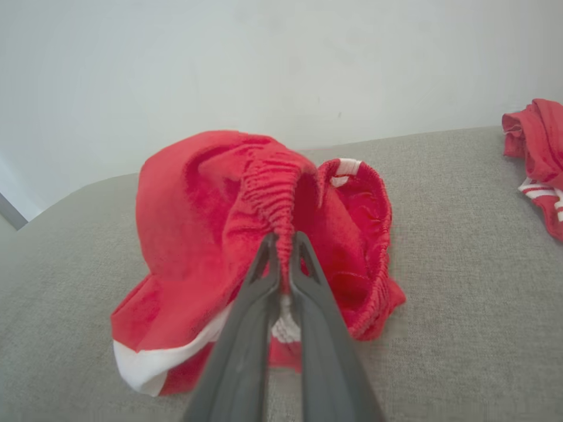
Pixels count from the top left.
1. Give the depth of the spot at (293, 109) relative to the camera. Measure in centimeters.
Estimated at 57.0 centimeters.
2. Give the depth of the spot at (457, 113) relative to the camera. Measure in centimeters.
Estimated at 48.1 centimeters.
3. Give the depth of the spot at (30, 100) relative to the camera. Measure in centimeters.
Estimated at 77.6 centimeters.
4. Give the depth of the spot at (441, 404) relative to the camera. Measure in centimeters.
Estimated at 12.7 centimeters.
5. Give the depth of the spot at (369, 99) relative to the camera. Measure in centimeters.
Estimated at 51.6 centimeters.
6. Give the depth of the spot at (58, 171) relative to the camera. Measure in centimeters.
Estimated at 90.0 centimeters.
